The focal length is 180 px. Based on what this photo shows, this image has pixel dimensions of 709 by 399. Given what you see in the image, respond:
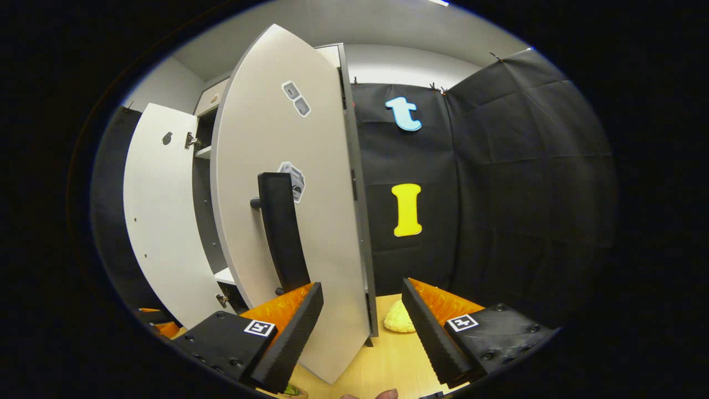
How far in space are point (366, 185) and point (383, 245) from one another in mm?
361

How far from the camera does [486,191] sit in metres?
0.719

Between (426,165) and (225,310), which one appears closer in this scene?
(225,310)

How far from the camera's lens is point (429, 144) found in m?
0.877

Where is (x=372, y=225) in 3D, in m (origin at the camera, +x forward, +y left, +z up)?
(0.877, -0.085, -0.121)

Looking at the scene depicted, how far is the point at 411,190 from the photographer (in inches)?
34.70

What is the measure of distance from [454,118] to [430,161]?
1.268 feet

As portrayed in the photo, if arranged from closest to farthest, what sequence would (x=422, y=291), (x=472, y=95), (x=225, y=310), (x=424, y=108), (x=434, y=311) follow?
(x=434, y=311), (x=422, y=291), (x=225, y=310), (x=472, y=95), (x=424, y=108)

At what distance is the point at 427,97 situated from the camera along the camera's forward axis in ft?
2.888

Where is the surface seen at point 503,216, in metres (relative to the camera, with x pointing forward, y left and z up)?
(0.625, -0.698, -0.070)

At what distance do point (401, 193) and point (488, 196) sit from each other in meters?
0.465

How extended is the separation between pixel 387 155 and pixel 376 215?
0.349 meters

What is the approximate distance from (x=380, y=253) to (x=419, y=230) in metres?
0.247

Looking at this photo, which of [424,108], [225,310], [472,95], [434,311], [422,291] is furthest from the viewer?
[424,108]

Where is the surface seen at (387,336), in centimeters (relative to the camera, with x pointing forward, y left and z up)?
(48.2, -11.9, -56.1)

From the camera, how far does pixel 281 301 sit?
10.1 cm

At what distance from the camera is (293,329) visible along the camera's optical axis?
0.230 ft

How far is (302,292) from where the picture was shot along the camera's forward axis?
120 mm

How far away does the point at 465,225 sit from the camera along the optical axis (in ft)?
2.870

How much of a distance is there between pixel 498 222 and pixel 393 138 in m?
0.728

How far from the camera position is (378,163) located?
33.94 inches

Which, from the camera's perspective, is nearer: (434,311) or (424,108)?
(434,311)

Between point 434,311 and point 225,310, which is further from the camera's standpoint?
point 225,310
